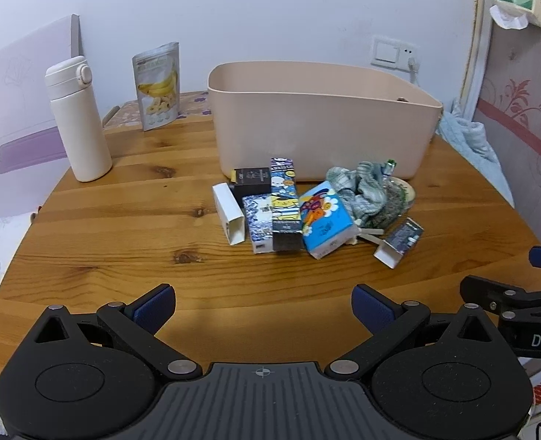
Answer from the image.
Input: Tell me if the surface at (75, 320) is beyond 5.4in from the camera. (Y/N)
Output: N
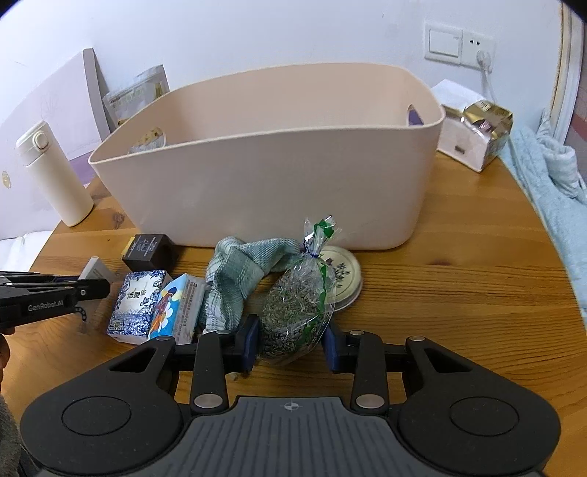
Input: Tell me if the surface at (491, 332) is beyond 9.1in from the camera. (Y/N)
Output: N
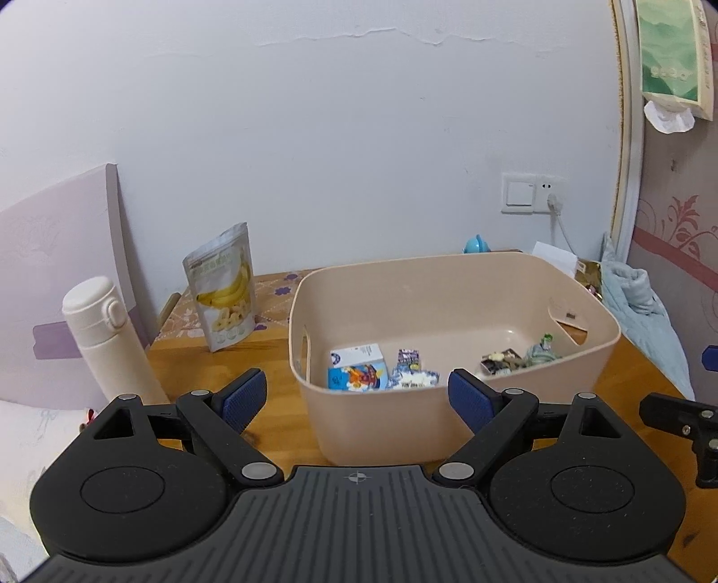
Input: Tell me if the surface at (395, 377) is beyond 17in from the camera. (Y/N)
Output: N
